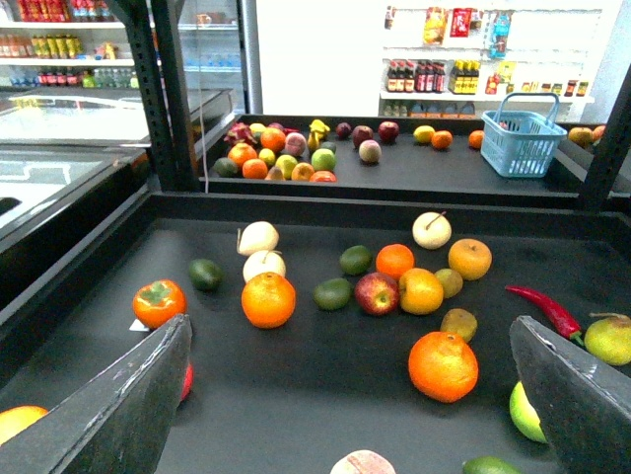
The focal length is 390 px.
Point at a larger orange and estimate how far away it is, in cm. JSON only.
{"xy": [272, 138], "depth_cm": 162.7}
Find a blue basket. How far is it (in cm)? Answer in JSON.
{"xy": [520, 150], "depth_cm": 143.9}
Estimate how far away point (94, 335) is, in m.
0.708
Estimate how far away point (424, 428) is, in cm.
54.5
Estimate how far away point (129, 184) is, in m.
1.013
